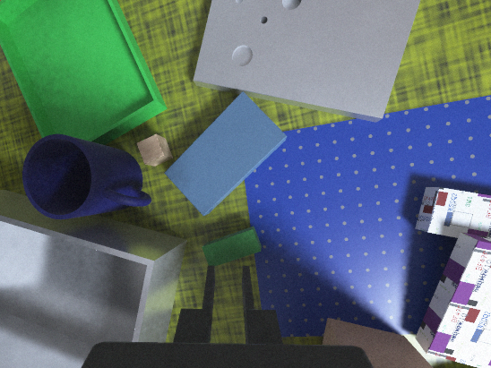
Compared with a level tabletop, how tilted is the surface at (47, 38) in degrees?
0

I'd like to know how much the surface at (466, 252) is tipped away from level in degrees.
89

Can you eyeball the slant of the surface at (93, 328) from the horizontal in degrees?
0

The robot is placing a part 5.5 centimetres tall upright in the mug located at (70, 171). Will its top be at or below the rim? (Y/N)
Y

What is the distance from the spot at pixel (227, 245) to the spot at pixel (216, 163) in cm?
9.4

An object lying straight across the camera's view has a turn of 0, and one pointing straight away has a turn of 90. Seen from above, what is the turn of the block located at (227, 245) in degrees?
21

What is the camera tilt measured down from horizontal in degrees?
84

